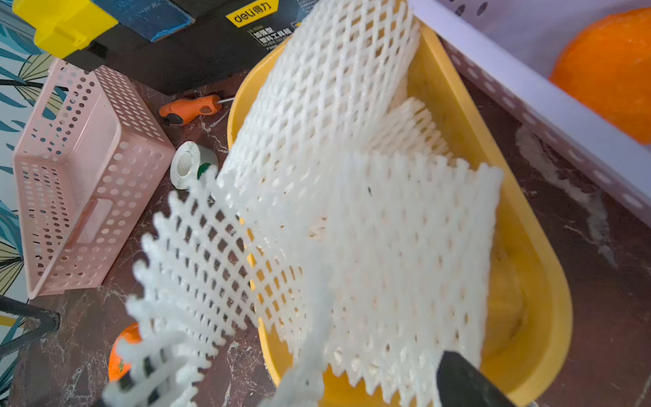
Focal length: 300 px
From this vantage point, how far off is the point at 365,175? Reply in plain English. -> The point at 365,175 is at a depth of 14.1 centimeters.
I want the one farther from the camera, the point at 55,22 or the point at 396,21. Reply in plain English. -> Of the point at 55,22 and the point at 396,21, the one with the larger depth is the point at 55,22.
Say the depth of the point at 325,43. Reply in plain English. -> Along the camera's viewing axis, the point at 325,43 is 16.6 centimeters out.
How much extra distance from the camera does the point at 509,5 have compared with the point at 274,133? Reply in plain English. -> How much farther the point at 509,5 is than the point at 274,133 from the camera: 5.2 centimeters.
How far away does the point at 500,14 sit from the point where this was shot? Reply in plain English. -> Measured from the camera, the point at 500,14 is 21.9 centimeters away.
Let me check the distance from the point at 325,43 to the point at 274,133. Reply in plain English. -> The distance separating the point at 325,43 and the point at 274,133 is roughly 5.4 centimeters.
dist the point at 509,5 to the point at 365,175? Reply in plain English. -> The Euclidean distance from the point at 509,5 to the point at 365,175 measures 17.5 centimeters.
